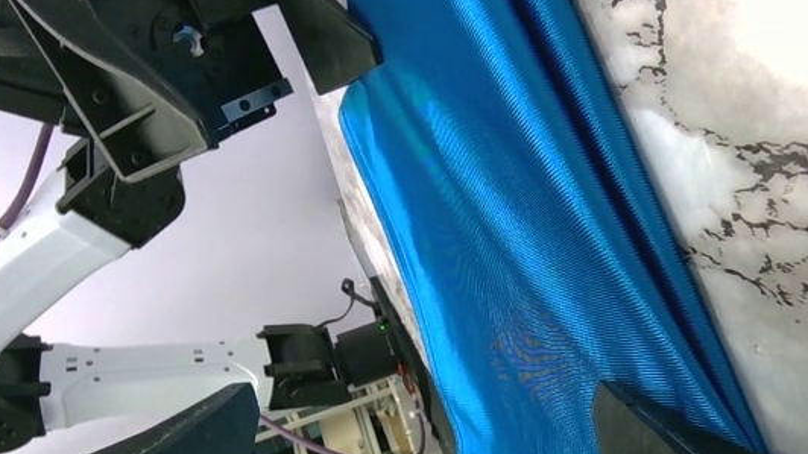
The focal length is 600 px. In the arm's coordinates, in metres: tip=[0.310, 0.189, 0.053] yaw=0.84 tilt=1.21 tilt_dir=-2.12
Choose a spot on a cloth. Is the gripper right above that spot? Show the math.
Cloth: at (553, 289)
Where the gripper would land: (567, 341)
Error right in the image ≈ -0.010 m
Error up in the image ≈ 0.013 m
Image right, in the arm's axes = (cos(yaw), sin(yaw)) = (cos(0.84), sin(0.84)) = (0.667, 0.745)
Image up, in the arm's axes = (-sin(yaw), cos(yaw)) = (-0.745, 0.667)
Move = error right × image right + error up × image up = -0.010 × (0.667, 0.745) + 0.013 × (-0.745, 0.667) = (-0.016, 0.001) m
New position = tip + move = (0.310, 0.189) + (-0.016, 0.001) = (0.294, 0.190) m
Length of the move = √((-0.016)² + 0.001²) = 0.016 m
Lined up (within 0.02 m)? 0.016 < 0.02, so yes
